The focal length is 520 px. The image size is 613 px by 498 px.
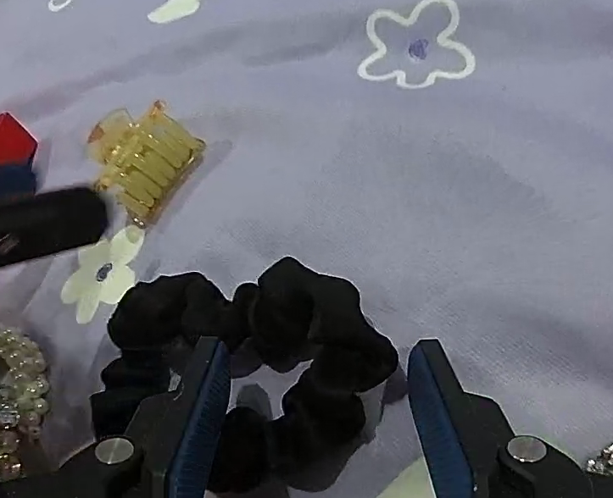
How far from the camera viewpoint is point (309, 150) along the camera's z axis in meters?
0.172

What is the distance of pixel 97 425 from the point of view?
0.457 ft

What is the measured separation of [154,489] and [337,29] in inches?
6.99

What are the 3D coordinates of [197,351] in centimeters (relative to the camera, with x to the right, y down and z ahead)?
(-2.4, 2.3, 11.2)

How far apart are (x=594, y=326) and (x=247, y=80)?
15.6 centimetres

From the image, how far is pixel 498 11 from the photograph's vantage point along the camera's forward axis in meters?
0.165

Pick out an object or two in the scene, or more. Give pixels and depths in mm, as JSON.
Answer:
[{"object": "black scrunchie", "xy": [304, 314], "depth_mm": 124}]

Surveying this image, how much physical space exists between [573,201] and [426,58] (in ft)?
0.254

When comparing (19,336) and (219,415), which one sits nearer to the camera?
(219,415)

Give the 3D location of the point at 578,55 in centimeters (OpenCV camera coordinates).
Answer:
(8.9, -6.2, 14.6)

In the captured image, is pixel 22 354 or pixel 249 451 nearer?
pixel 249 451

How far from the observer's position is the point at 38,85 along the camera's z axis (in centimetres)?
28.8

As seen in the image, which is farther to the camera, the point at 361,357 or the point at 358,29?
the point at 358,29

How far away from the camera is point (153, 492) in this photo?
0.240ft

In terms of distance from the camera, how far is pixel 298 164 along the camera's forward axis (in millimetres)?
170

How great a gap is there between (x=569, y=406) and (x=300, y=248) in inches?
3.45

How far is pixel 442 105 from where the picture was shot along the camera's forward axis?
0.159 metres

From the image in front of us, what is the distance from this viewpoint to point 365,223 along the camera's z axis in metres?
0.150
